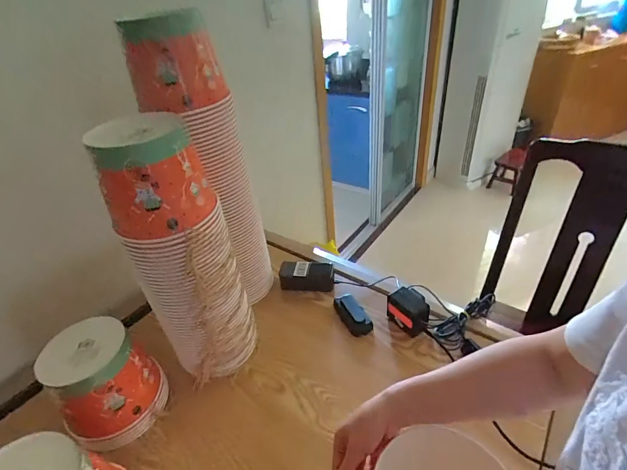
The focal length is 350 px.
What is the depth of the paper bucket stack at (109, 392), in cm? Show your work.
Edges: (71, 325), (138, 438)
Physical span ≈ 22.2 cm
Span in pixels = sqrt((138 - 71)^2 + (438 - 325)^2) = 131 px
Depth = focal length * physical span / span in pixels = 350 * 22.2 / 131 = 59.3 cm
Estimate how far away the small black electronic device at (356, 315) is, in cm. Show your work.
Edges: (340, 296), (366, 335)
Physical span ≈ 10.4 cm
Span in pixels = sqrt((366 - 340)^2 + (335 - 296)^2) = 47 px
Depth = focal length * physical span / span in pixels = 350 * 10.4 / 47 = 77.4 cm
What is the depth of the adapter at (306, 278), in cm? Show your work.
Edges: (278, 275), (334, 277)
Physical span ≈ 13.4 cm
Span in pixels = sqrt((334 - 278)^2 + (277 - 275)^2) = 56 px
Depth = focal length * physical span / span in pixels = 350 * 13.4 / 56 = 83.8 cm
